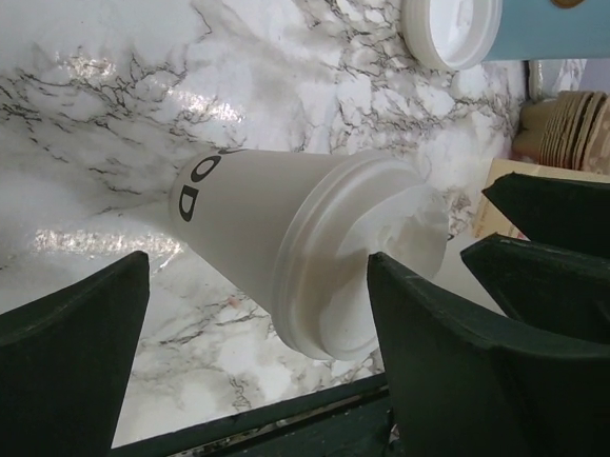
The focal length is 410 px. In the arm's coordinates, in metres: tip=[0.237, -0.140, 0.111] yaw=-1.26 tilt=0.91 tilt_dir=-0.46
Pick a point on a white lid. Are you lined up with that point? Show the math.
White lid: pixel (452, 14)
Spot straight below the gripper: (257, 261)
Gap right in the picture ≈ 0.267 m
Gap up in the picture ≈ 0.122 m
Picture right, in the arm's axes = (cos(yaw), sin(yaw)) = (cos(-1.26), sin(-1.26)) = (0.306, -0.952)
Picture up, in the arm's axes = (-sin(yaw), cos(yaw)) = (0.952, 0.306)
Move = gap right × picture right + gap up × picture up = 0.267 × (0.306, -0.952) + 0.122 × (0.952, 0.306) = (0.198, -0.217) m
Target = tip + move = (0.237, -0.140) + (0.198, -0.217) = (0.435, -0.357) m
Length of the move = √(0.198² + (-0.217)²) = 0.294 m
Lined up (within 0.02 m)? 0.294 ≥ 0.02, so no
